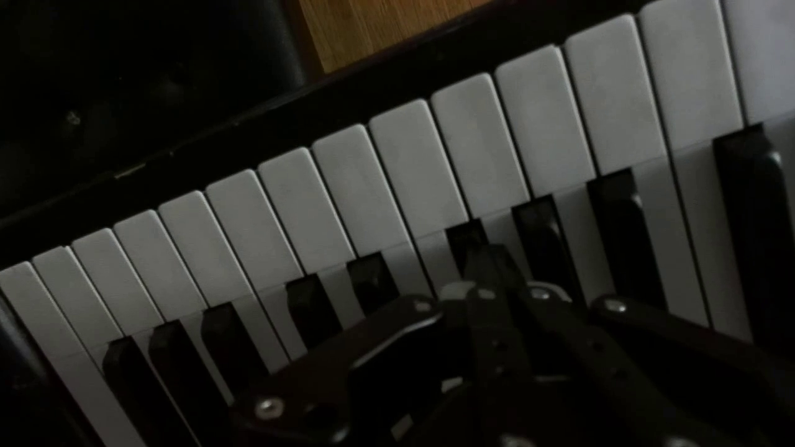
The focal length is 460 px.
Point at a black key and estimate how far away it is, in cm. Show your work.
Position in the image: (466, 236)
Opposite edges: (451, 253), (488, 240)
Apparent size = √((488 - 451)² + (253 - 240)²) = 39 px
Actual size ≈ 1.5 cm
Depth = focal length · actual size / apparent size = 460 · 1.5 / 39 = 17.7 cm
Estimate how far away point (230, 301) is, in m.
0.195
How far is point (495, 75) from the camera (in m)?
0.155
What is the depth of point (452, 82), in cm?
16.4
